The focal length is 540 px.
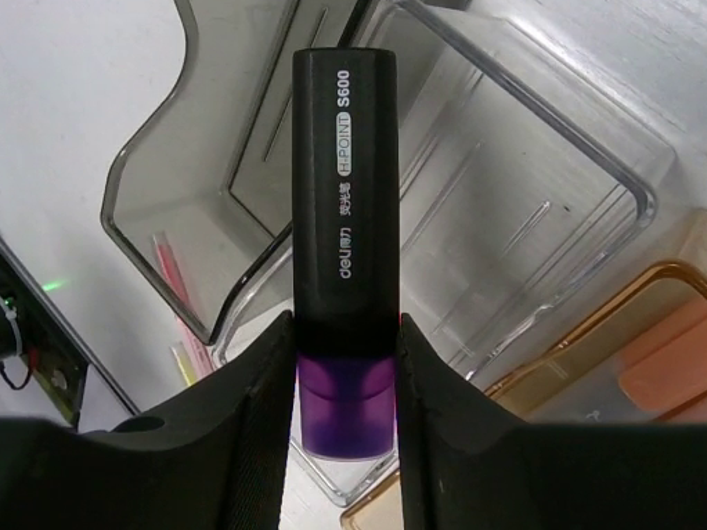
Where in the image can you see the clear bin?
(594,158)

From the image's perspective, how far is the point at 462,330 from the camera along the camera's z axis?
222 millimetres

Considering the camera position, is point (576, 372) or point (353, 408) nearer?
point (353, 408)

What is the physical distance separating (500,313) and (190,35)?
0.157 meters

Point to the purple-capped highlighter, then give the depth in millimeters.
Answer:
(342, 202), 128 millimeters

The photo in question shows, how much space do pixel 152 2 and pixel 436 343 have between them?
0.218 metres

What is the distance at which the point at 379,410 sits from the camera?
0.142m

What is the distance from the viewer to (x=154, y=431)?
2.81 inches

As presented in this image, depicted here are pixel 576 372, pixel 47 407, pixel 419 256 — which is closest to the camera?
pixel 576 372

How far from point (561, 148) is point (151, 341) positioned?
31.0cm

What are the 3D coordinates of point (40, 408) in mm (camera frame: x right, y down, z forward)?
(-321, 148, 562)

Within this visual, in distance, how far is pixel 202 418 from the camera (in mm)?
79

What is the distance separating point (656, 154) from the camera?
160mm

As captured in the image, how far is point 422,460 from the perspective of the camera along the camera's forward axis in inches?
2.66

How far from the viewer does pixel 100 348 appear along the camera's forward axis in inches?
17.32

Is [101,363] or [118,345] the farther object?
[101,363]

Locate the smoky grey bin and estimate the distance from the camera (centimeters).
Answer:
(206,158), 26.3 centimeters

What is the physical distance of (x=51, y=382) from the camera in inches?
20.06

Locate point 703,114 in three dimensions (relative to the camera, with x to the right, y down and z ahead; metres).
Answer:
(0.100, -0.043, 0.150)

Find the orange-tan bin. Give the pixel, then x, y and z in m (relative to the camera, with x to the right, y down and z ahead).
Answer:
(704, 271), at (0.073, 0.001, 0.109)

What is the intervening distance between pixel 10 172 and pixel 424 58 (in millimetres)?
385
